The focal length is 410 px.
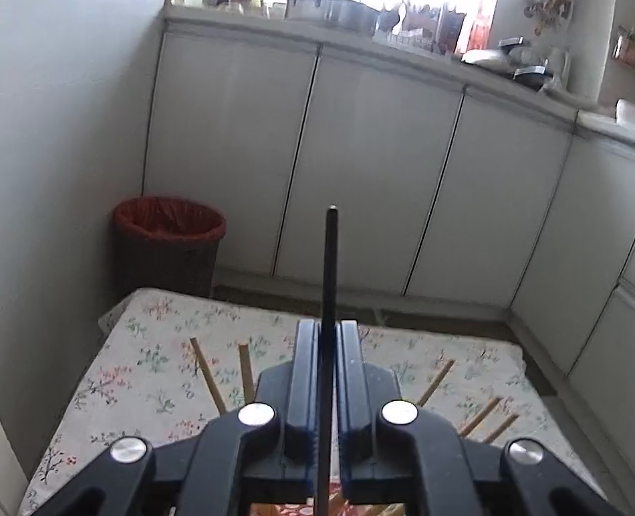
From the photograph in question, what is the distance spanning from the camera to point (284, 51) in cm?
90.4

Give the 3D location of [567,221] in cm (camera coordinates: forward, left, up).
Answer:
(105.5, -73.9, 9.8)

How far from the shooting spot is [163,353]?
0.460 metres

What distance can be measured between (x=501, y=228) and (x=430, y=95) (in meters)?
0.464

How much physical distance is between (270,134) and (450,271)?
2.198ft

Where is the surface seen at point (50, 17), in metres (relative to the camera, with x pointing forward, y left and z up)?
(0.391, 0.360, 0.312)

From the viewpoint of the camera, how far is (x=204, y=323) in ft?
1.731

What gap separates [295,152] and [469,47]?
1001 millimetres

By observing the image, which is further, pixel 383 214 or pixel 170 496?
pixel 383 214

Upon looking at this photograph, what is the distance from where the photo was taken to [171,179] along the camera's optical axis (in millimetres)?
1023

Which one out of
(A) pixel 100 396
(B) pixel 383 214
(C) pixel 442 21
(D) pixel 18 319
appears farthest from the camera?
(C) pixel 442 21

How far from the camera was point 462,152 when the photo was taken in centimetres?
104.9

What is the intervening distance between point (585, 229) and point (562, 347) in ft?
1.120

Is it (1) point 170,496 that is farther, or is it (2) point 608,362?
(2) point 608,362

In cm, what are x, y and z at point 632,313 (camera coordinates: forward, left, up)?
(76.1, -74.5, -14.6)

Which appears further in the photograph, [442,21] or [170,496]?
[442,21]

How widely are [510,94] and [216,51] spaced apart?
2.574ft

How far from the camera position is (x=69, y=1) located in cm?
42.3

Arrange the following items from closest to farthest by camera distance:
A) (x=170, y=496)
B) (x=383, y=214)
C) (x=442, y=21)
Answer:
(x=170, y=496) → (x=383, y=214) → (x=442, y=21)

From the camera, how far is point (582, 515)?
0.047m

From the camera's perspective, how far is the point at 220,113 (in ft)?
3.151

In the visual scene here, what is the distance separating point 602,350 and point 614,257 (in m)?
0.239

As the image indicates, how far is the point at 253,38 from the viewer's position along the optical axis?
2.901 ft
